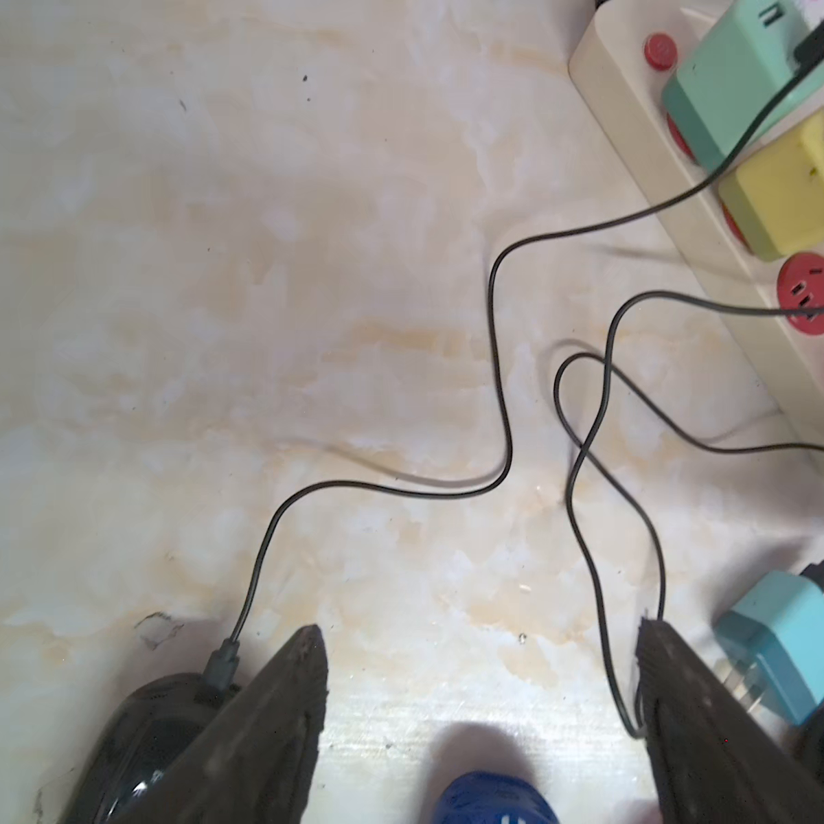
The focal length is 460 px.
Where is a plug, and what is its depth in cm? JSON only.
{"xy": [739, 66], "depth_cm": 16.6}
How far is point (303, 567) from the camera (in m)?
0.184
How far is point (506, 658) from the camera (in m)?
0.198
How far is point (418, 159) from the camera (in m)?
0.211
